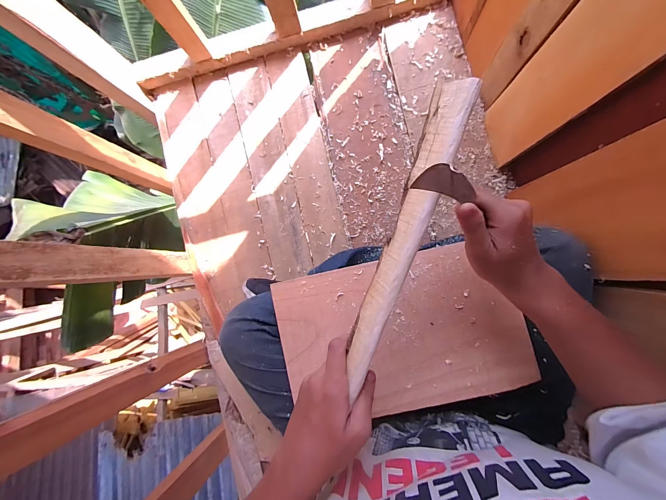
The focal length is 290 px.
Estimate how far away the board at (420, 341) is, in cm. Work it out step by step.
Endpoints: (285, 364), (524, 316)
Real span: about 33.5 cm
Span in the image = sqrt((524 - 285)^2 + (364 - 316)^2) = 244 px
Distance = focal length * real span / span in the image = 290 * 33.5 / 244 = 39.8 cm
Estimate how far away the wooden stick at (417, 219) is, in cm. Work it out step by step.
Endpoints: (465, 79), (352, 403)
Real span: about 30.9 cm
Span in the image = sqrt((465 - 352)^2 + (403 - 79)^2) = 343 px
Distance = focal length * real span / span in the image = 290 * 30.9 / 343 = 26.1 cm
